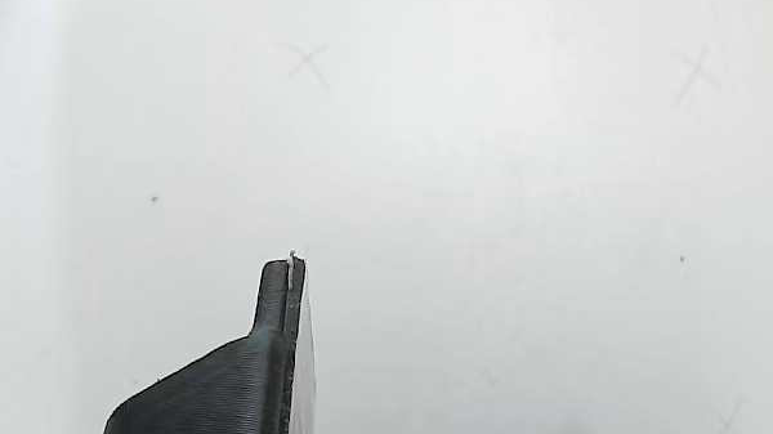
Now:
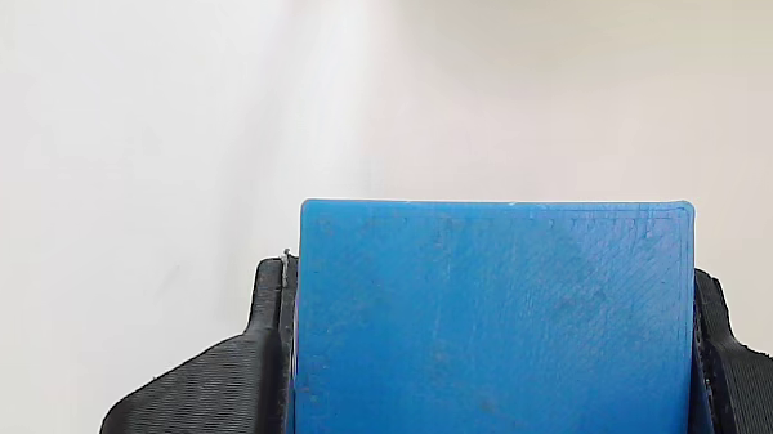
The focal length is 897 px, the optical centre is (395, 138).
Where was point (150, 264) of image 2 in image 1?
out of view
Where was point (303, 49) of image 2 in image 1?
out of view
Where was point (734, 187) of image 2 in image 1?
out of view
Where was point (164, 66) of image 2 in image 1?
out of view
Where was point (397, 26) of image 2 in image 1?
out of view
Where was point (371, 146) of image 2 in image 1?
out of view
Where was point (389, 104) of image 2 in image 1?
out of view
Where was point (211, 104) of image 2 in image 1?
out of view
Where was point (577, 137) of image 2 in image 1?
out of view
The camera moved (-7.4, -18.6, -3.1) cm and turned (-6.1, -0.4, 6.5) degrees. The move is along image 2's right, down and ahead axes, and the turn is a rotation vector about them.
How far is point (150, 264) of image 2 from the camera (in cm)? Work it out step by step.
In image 1: out of view, so can't triangulate
Depth by eye ≈ 27.9 cm
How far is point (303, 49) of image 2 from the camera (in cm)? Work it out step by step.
In image 1: out of view, so can't triangulate
Depth by eye ≈ 29.8 cm
